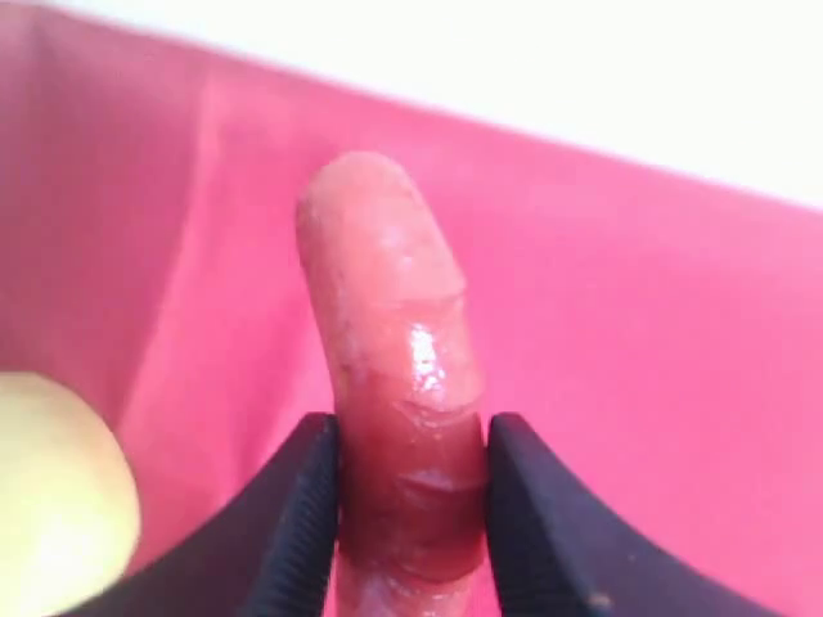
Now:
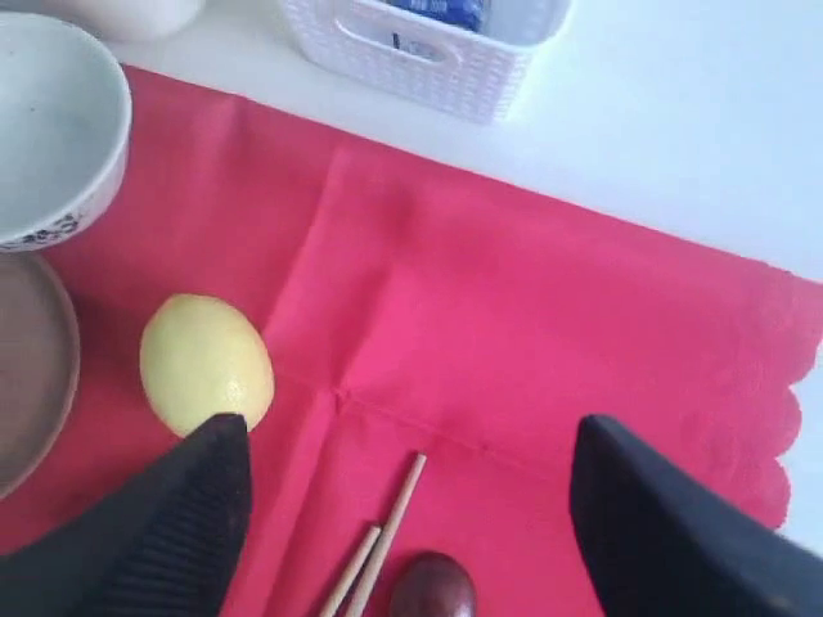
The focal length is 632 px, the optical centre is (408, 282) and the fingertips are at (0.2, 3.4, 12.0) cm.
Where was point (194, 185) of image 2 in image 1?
out of view
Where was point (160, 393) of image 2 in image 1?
out of view
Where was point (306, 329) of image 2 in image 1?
[184, 417]
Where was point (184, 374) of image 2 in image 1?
out of view
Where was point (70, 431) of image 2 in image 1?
out of view
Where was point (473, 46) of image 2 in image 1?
out of view
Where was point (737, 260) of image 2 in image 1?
out of view
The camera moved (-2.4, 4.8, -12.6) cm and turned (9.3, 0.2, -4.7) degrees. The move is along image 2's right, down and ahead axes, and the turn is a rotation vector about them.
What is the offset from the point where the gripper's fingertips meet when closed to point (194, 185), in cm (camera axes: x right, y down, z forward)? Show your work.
Same point in image 1: out of view, so can't triangulate
Estimated depth ≈ 34.2 cm
Right of the camera = (x − centre x) × depth ÷ focal length = (194 − 408) × 34.2 ÷ 632 = -11.6 cm
Down from the camera = (y − centre y) × depth ÷ focal length = (185 − 282) × 34.2 ÷ 632 = -5.2 cm
From the fingertips = (right, down, depth) − fingertips = (-11.6, -5.2, 34.2) − (0.2, 3.4, 12.0) = (-11.8, -8.6, 22.2) cm
Would the fingertips close on that exact spot? no
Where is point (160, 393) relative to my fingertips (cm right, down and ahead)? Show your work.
Same point in image 1: out of view, so can't triangulate
Estimated depth ≈ 27.8 cm
Right of the camera = (x − centre x) × depth ÷ focal length = (160 − 408) × 27.8 ÷ 632 = -10.9 cm
Down from the camera = (y − centre y) × depth ÷ focal length = (393 − 282) × 27.8 ÷ 632 = 4.9 cm
From the fingertips = (right, down, depth) − fingertips = (-10.9, 4.9, 27.8) − (0.2, 3.4, 12.0) = (-11.1, 1.5, 15.8) cm
Would the fingertips close on that exact spot? no
